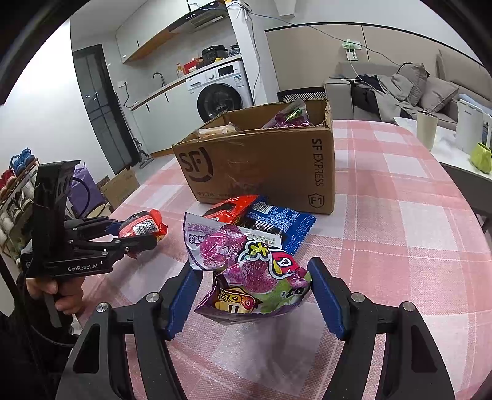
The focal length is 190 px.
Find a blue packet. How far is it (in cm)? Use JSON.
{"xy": [291, 224], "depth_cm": 19.7}
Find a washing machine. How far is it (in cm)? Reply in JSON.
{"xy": [221, 89], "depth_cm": 187.8}
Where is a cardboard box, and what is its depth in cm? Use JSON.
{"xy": [287, 166], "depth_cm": 20.1}
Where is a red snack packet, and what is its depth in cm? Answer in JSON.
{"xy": [228, 211], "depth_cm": 20.8}
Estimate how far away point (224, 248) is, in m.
0.101
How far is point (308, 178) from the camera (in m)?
0.202
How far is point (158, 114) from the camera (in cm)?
234.3
